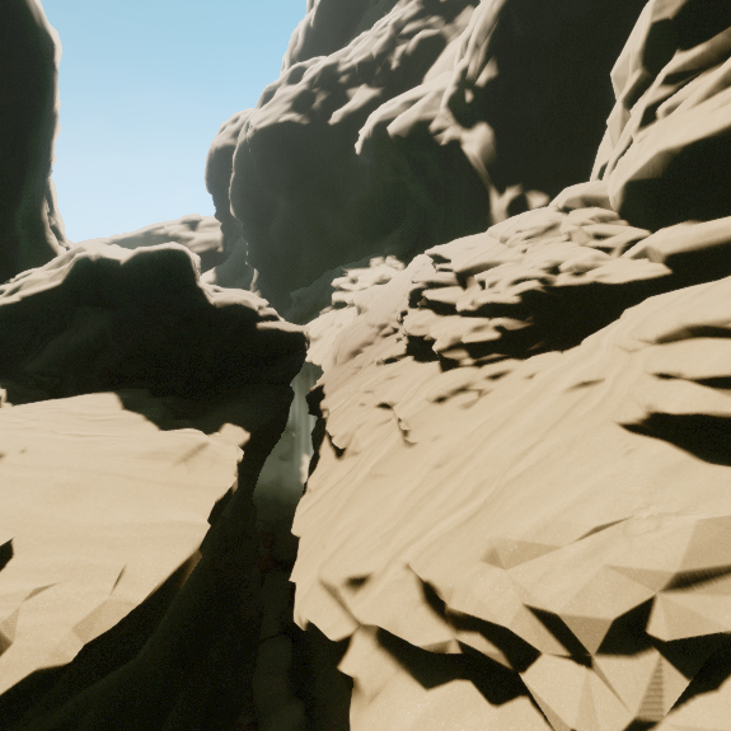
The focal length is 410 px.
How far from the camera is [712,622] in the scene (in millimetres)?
4041

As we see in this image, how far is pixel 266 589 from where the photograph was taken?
65.9 ft

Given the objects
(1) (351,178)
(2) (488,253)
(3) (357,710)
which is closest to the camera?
(3) (357,710)

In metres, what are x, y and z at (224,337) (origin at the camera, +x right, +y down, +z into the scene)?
(-5.16, -1.04, 14.77)

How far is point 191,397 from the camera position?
14.1 metres

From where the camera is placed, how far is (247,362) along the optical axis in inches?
588

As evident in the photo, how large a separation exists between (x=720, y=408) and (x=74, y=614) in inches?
330

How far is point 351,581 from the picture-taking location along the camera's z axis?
703cm

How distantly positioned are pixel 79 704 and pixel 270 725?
11.5 metres

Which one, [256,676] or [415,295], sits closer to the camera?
[415,295]

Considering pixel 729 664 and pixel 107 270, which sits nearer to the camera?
pixel 729 664

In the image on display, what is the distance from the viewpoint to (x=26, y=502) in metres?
6.08

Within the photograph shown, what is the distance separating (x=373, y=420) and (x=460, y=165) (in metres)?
24.5

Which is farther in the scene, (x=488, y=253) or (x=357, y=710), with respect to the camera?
(x=488, y=253)

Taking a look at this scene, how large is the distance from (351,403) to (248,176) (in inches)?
2270

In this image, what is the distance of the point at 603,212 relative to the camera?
11.4m

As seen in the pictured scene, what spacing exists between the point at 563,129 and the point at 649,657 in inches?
1131

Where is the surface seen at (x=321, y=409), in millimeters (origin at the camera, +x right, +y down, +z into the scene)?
(-1929, 1894, 17609)

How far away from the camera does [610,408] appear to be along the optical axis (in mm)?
6972

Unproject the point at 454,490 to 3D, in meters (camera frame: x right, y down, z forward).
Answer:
(1.61, 2.24, 7.46)

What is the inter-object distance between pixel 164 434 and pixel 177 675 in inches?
206

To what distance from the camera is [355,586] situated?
6.95 m

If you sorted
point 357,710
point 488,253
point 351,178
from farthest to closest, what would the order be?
point 351,178 → point 488,253 → point 357,710
